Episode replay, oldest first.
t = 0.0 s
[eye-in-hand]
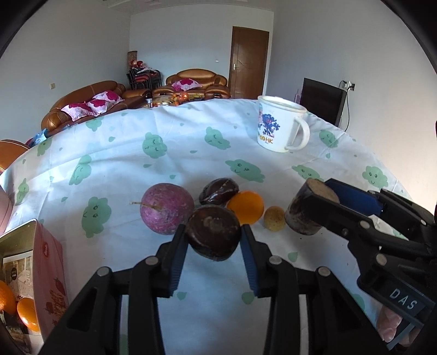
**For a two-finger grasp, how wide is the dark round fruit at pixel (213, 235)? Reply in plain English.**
Best guess: 37 mm.

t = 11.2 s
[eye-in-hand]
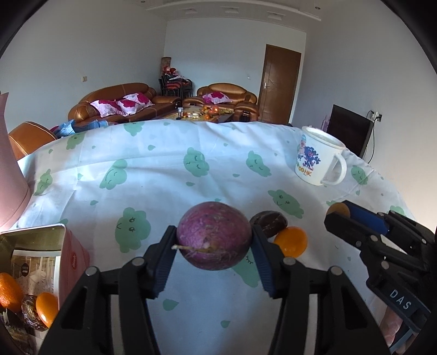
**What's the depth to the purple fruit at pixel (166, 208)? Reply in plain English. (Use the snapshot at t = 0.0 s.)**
Roughly 132 mm from the viewpoint.

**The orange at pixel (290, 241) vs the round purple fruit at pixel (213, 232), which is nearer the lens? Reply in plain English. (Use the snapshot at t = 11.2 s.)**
Looks like the round purple fruit.

